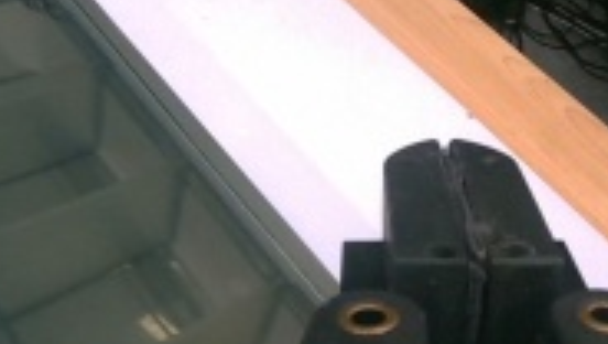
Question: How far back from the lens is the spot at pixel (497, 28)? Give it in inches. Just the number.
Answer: 65.3

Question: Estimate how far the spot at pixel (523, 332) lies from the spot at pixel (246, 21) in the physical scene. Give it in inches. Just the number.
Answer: 11.2

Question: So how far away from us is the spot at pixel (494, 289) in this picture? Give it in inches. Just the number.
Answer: 3.0

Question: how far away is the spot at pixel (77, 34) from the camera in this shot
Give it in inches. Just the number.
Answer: 9.8

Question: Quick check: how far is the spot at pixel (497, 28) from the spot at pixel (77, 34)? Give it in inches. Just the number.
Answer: 60.5

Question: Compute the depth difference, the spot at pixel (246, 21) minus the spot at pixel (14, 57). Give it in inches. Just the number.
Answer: 3.3

